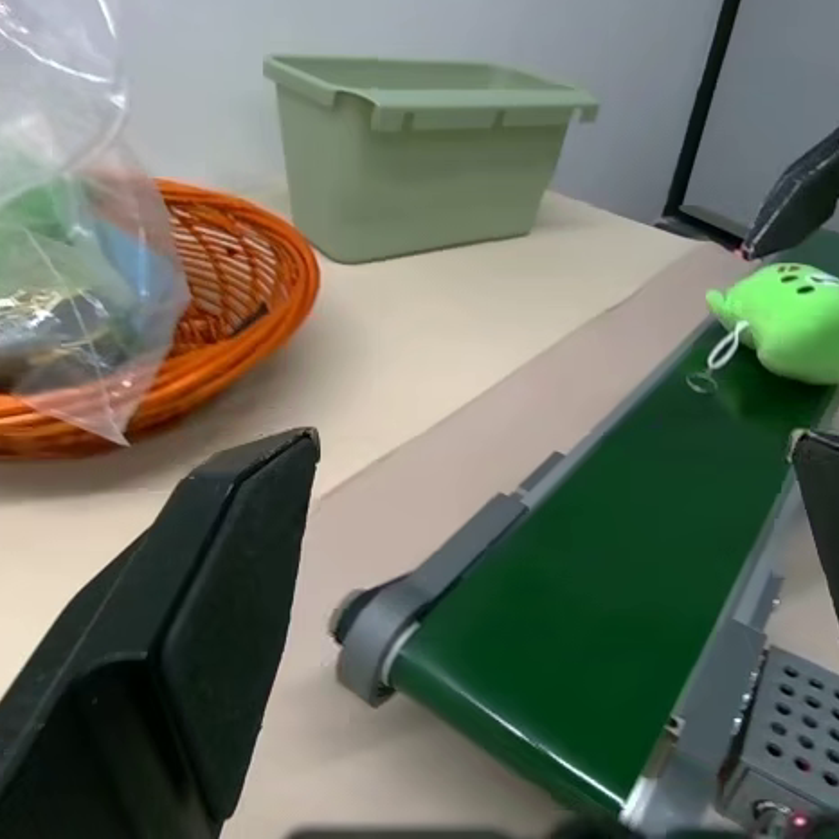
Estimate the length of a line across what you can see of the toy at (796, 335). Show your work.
True size ≈ 6.4 cm
Edge pixels: (796, 263), (796, 380)
Size in the image = 380 - 263 = 117 px
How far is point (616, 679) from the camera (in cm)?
21.2
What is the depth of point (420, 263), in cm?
62.0
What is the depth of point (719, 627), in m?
0.233
